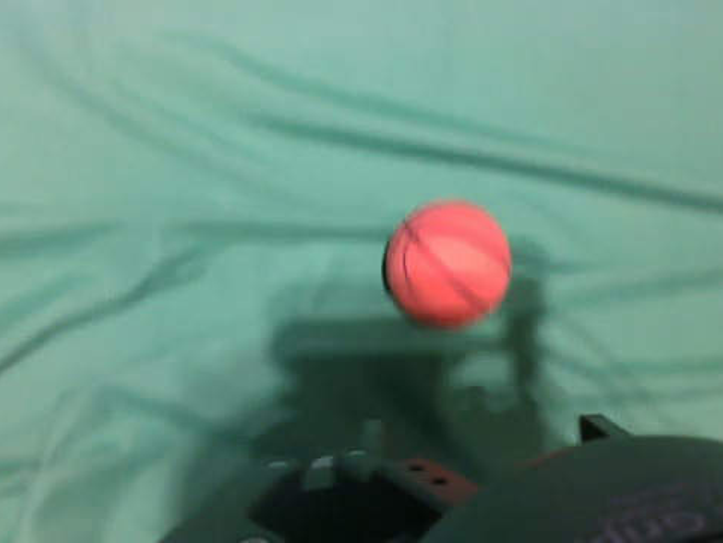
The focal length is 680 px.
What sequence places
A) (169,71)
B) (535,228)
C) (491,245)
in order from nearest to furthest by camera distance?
(491,245)
(169,71)
(535,228)

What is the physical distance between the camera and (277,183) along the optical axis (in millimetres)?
349

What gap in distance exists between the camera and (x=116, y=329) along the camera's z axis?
338 mm

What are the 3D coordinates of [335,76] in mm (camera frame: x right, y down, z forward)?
(-14, -101, 353)

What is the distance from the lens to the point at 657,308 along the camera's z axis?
0.382 metres

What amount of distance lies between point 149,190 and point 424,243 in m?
0.139

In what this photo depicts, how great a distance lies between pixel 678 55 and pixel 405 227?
0.193m

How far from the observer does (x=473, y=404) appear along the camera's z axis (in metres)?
0.368

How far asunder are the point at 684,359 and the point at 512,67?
0.624ft

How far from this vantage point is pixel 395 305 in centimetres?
35.9

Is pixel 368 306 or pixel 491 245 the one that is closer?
pixel 491 245

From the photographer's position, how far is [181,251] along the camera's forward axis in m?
0.338

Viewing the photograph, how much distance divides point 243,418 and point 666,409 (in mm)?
236

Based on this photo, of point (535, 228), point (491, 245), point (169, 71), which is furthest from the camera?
point (535, 228)

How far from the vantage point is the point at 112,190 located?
1.105 ft

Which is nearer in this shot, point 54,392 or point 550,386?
point 54,392

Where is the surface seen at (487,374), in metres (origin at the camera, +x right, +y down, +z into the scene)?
(0.068, 0.056, 0.369)

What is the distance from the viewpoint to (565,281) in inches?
14.72

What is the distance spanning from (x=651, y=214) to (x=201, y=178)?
246 millimetres

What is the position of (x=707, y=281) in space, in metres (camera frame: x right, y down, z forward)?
(0.196, 0.006, 0.386)

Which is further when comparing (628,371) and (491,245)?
(628,371)

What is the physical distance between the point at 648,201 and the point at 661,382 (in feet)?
0.335

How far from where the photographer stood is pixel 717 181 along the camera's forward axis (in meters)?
0.384
